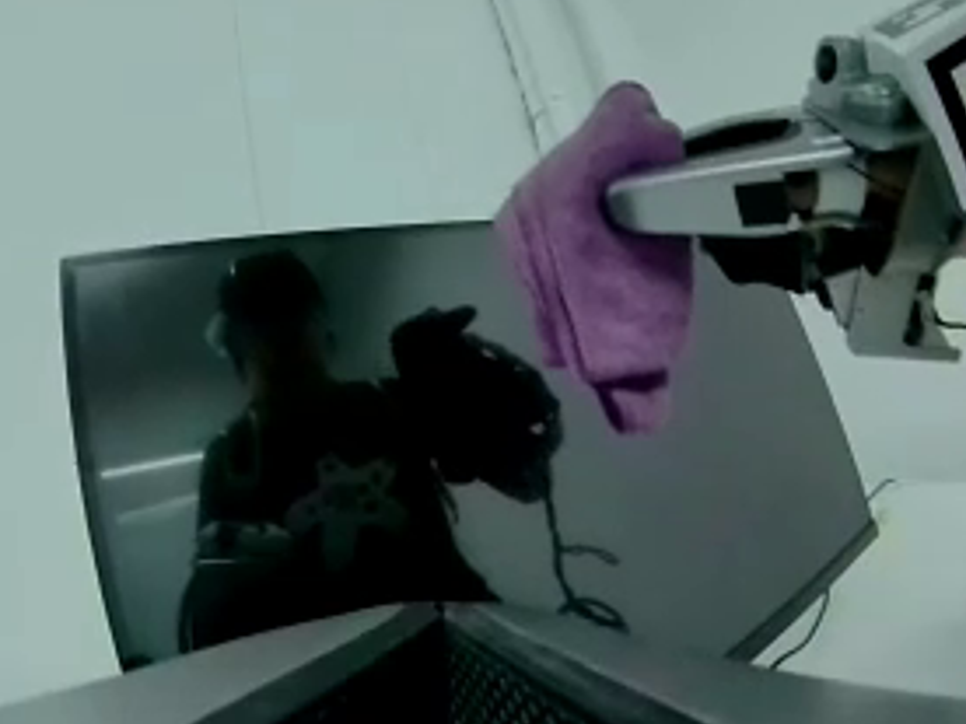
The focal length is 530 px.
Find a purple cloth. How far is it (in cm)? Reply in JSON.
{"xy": [610, 295], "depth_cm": 23.2}
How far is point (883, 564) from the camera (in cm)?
55.3
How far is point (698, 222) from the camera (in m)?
0.208
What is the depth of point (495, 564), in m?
0.284
